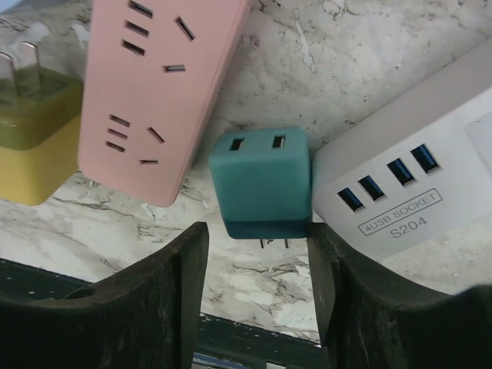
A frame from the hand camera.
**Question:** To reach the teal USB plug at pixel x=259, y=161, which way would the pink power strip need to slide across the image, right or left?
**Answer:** right

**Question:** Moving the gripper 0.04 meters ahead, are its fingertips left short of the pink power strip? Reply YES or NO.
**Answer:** NO

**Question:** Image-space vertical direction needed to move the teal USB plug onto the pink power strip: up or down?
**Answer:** up

